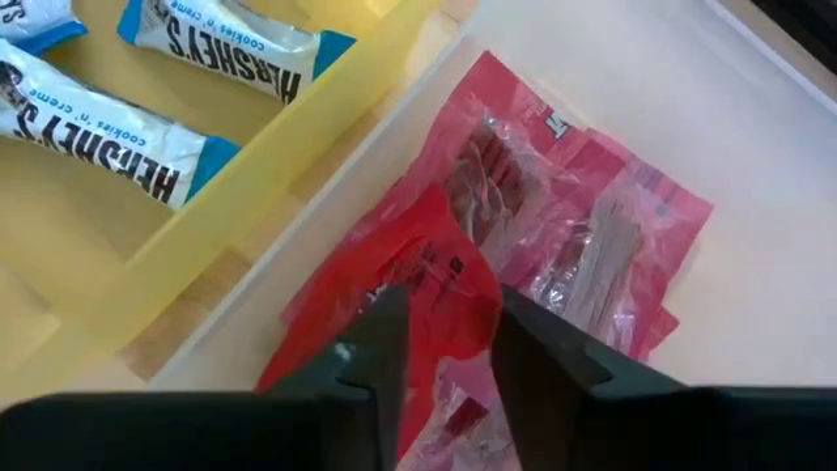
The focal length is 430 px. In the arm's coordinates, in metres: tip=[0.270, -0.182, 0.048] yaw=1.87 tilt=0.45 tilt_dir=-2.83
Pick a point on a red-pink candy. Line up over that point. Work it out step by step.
Red-pink candy: pixel (438, 280)
Where the gripper would land: (456, 306)
Error right in the image ~ -0.004 m
Error up in the image ~ 0.007 m
Image right, in the arm's axes = (cos(yaw), sin(yaw)) = (cos(1.87), sin(1.87)) = (-0.295, 0.956)
Image up, in the arm's axes = (-sin(yaw), cos(yaw)) = (-0.956, -0.295)
Move = error right * image right + error up * image up = -0.004 * (-0.295, 0.956) + 0.007 * (-0.956, -0.295) = (-0.006, -0.006) m
Goal = tip + move = (0.270, -0.182) + (-0.006, -0.006) = (0.264, -0.188) m
Length of the move = sqrt((-0.006)**2 + (-0.006)**2) = 0.008 m
Lined up to begin with (within 0.02 m)? 0.008 < 0.02, so yes
